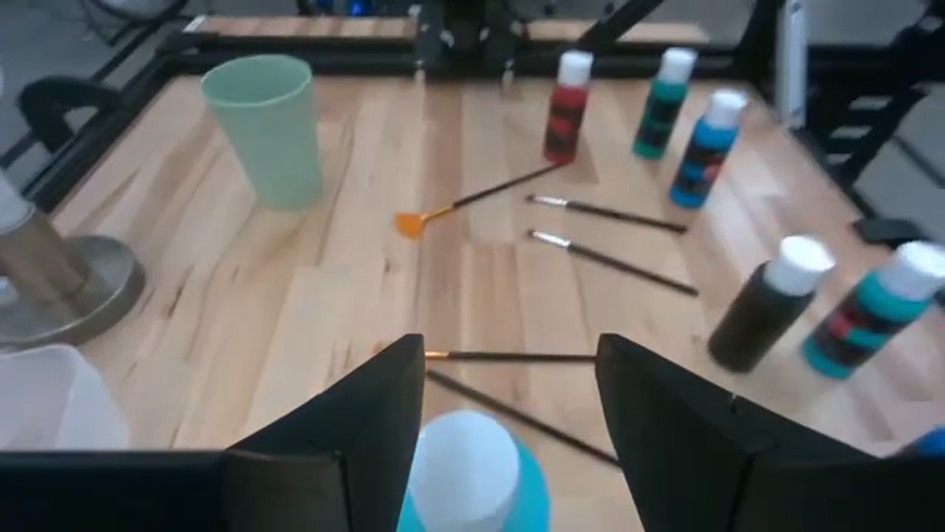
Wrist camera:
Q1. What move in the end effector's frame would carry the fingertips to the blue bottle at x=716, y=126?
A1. In the gripper frame, the offset from the fingertips to the blue bottle at x=716, y=126 is 18.3cm to the right, 3.4cm up and 30.3cm forward.

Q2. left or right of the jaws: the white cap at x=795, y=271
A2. Right, that's it.

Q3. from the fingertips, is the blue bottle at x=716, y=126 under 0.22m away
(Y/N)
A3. N

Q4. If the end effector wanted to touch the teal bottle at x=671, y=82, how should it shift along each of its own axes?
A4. In the gripper's own frame, the offset from the fingertips to the teal bottle at x=671, y=82 is 16.7cm to the right, 6.9cm up and 37.0cm forward.

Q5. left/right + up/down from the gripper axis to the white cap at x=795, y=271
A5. To center the white cap at x=795, y=271 on the tool axis, the gripper moves 16.2cm to the right and 3.2cm down.

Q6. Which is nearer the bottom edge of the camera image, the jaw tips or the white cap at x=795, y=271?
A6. The jaw tips are nearer the bottom of the camera image than the white cap at x=795, y=271.

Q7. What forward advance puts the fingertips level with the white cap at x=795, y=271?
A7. About 14.5cm, forward only.

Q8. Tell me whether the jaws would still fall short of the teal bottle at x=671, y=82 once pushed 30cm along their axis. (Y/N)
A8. Y

